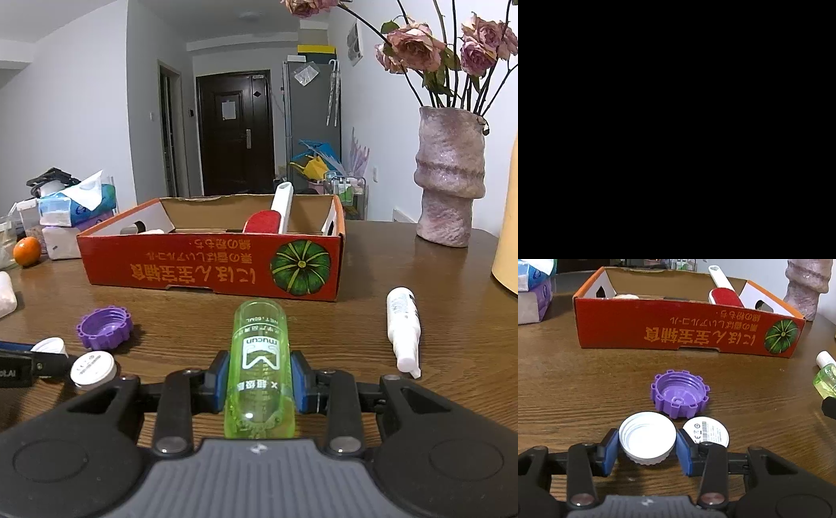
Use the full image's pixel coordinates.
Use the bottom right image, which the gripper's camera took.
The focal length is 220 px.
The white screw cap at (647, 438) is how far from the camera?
Somewhere near 154 mm.
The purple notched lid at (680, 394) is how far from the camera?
Somewhere near 219 mm.
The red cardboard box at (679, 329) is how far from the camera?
Somewhere near 276 mm.
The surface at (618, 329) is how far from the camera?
Somewhere near 265 mm.
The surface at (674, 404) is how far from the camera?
Somewhere near 190 mm.
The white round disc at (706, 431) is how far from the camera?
Somewhere near 185 mm.
